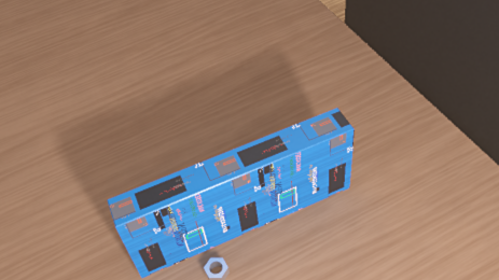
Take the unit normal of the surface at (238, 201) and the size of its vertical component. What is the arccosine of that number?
90°
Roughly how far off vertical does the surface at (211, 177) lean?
90°
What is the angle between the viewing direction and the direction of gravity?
39°
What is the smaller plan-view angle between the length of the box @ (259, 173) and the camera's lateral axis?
24°
